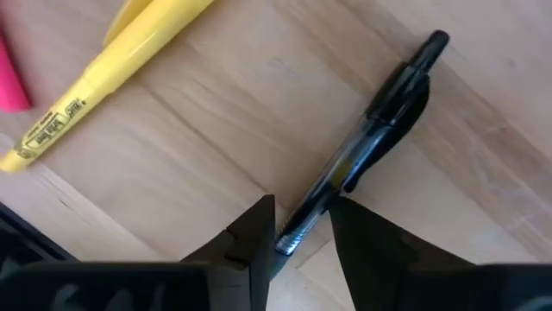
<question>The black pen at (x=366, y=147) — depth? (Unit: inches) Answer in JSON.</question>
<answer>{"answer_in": 3.7}</answer>
